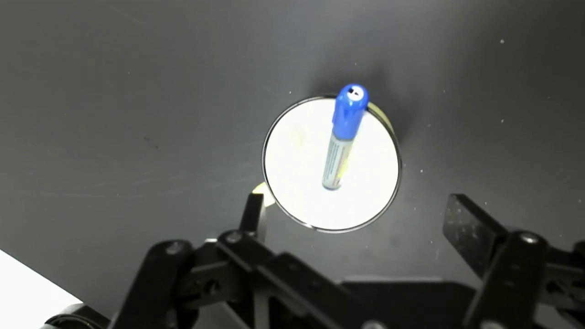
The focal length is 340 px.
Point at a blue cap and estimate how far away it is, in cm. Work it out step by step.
Pixel: (352, 99)
Edges: (335, 106), (362, 116)
Size in pixels = √((362 − 335)² + (116 − 106)²) = 29 px
Real size ≈ 1.7 cm
Depth = focal length × real size / size in pixels = 340 × 1.7 / 29 = 19.9 cm
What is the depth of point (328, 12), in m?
0.28
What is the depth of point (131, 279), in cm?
43.4
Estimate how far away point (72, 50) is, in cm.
37.1
